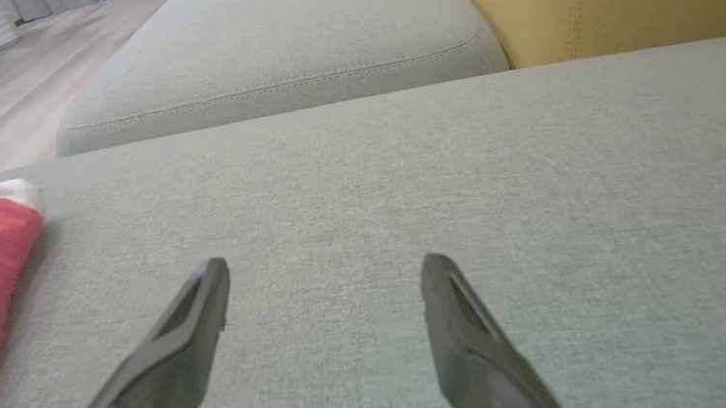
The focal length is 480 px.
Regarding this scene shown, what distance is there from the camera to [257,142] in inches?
12.44

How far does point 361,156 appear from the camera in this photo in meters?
0.27

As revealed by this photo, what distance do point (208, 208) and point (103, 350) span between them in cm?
9.3

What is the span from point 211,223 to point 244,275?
5.0cm

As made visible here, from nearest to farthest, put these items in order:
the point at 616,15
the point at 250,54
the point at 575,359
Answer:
the point at 575,359
the point at 616,15
the point at 250,54

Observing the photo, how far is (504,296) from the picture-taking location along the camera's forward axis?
0.17m

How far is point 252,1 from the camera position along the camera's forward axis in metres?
0.69

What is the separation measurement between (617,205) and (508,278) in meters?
0.06

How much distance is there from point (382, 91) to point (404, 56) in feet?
0.14

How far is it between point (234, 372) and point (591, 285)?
128 millimetres

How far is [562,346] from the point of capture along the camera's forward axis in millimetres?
154

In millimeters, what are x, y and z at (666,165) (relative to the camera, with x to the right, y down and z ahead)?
(131, -16, 220)

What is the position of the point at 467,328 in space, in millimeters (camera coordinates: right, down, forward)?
(18, 22, 85)

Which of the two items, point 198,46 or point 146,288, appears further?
point 198,46

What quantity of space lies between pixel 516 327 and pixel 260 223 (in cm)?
12.6

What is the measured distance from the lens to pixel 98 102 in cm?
55.9

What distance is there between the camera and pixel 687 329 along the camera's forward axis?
154mm

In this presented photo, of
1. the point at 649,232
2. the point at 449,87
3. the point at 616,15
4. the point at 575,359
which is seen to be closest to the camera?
the point at 575,359

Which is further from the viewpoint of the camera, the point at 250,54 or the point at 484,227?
the point at 250,54

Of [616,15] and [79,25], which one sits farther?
[79,25]

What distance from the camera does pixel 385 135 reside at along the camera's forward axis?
288 millimetres

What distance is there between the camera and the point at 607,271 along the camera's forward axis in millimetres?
176

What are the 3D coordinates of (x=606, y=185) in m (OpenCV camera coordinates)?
(0.103, -0.007, 0.214)
